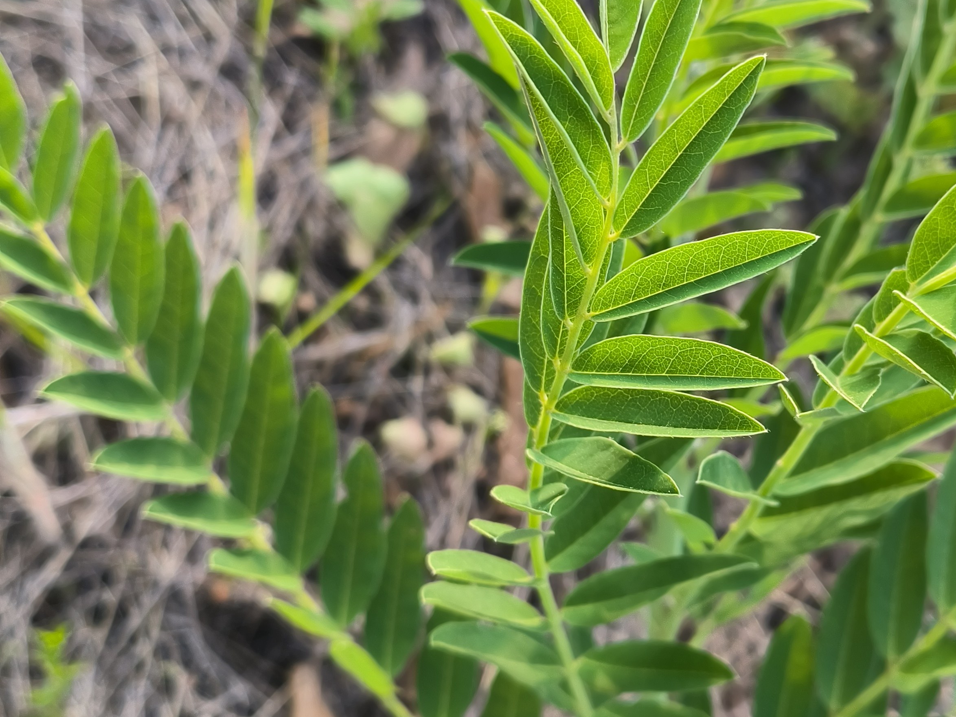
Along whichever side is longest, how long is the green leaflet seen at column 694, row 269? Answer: Best guess, 3.0 centimetres.
